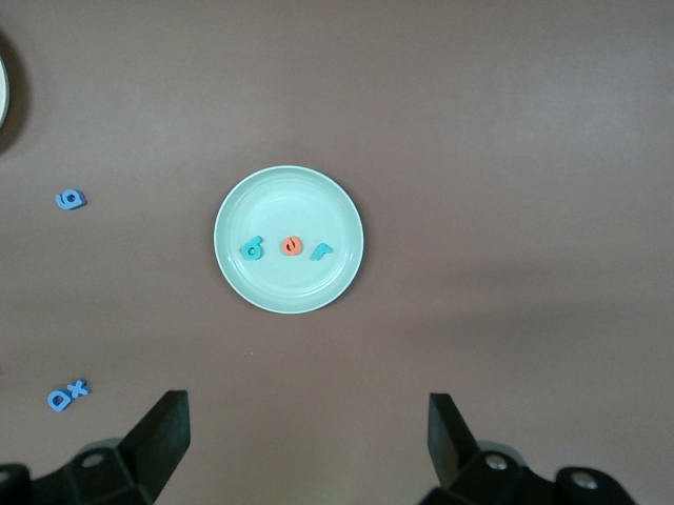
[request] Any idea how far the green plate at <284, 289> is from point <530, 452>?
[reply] About 17.9 in, straight-line.
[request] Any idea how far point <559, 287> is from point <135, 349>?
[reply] About 24.5 in, straight-line.
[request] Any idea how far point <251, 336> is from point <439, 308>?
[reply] About 10.8 in, straight-line.
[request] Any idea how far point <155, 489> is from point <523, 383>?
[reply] About 23.5 in, straight-line.
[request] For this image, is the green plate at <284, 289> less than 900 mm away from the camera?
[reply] yes
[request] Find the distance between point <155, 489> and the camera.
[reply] Approximately 4.8 in.
